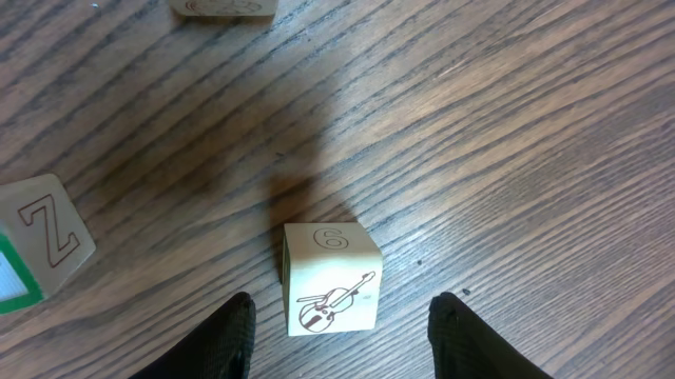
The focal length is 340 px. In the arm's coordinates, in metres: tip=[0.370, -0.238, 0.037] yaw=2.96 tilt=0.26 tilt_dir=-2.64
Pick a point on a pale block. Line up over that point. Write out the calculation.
Pale block: pixel (331, 252)
Spot straight below the gripper: (326, 282)
Gap right in the image ≈ 0.002 m
Gap up in the image ≈ 0.010 m
Image right, in the arm's axes = (cos(yaw), sin(yaw)) = (cos(2.96), sin(2.96)) = (-0.984, 0.181)
Image up, in the arm's axes = (-sin(yaw), cos(yaw)) = (-0.181, -0.984)
Move = gap right × image right + gap up × image up = 0.002 × (-0.984, 0.181) + 0.010 × (-0.181, -0.984) = (-0.004, -0.009) m
Goal = tip + move = (0.370, -0.238) + (-0.004, -0.009) = (0.366, -0.247) m
Length of the move = √((-0.004)² + (-0.009)²) = 0.010 m
Lined up to begin with (within 0.02 m)? 0.010 < 0.02, so yes
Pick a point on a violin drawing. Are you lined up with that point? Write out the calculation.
Violin drawing: pixel (329, 304)
Spot straight below the gripper: (326, 282)
Gap right in the image ≈ 0.002 m
Gap up in the image ≈ -0.009 m
Image right, in the arm's axes = (cos(yaw), sin(yaw)) = (cos(2.96), sin(2.96)) = (-0.984, 0.181)
Image up, in the arm's axes = (-sin(yaw), cos(yaw)) = (-0.181, -0.984)
Move = gap right × image right + gap up × image up = 0.002 × (-0.984, 0.181) + (-0.009) × (-0.181, -0.984) = (0.000, 0.009) m
Goal = tip + move = (0.370, -0.238) + (0.000, 0.009) = (0.370, -0.229) m
Length of the move = √(0.000² + 0.009²) = 0.009 m
Lined up (within 0.02 m)? 0.009 < 0.02, so yes
